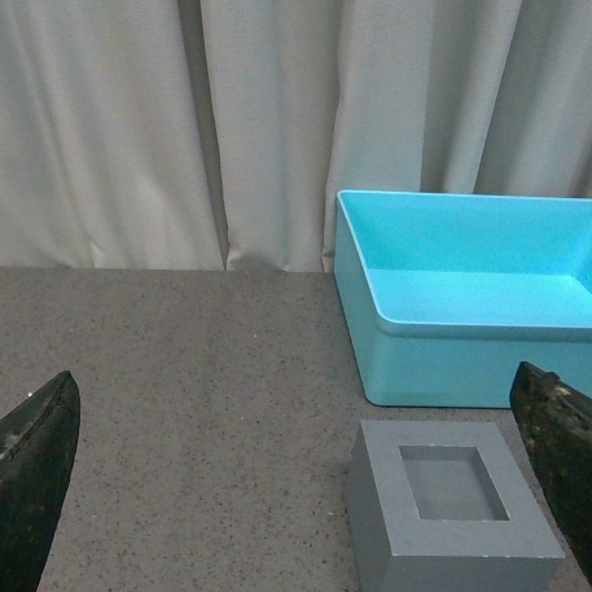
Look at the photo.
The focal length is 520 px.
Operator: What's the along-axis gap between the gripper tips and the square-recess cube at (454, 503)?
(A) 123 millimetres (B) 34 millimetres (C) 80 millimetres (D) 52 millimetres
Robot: A
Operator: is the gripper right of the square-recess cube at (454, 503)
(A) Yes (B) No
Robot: B
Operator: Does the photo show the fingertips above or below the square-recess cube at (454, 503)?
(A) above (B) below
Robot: A
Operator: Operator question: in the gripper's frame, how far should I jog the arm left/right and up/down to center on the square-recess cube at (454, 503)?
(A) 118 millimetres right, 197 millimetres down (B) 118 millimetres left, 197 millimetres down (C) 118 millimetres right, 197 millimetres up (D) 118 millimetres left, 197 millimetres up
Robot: A
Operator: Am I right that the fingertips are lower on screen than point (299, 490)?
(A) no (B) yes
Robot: A
